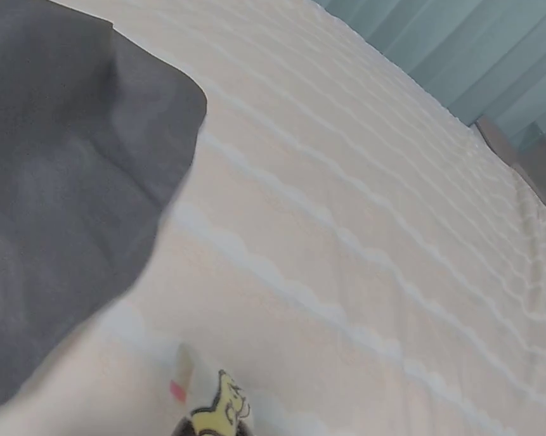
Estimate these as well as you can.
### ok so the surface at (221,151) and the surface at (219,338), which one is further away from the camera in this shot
the surface at (221,151)

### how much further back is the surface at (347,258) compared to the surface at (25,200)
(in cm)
about 15.8 cm

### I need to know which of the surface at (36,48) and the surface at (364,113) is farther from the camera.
the surface at (364,113)

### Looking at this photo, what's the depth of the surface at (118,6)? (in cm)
about 29.9 cm

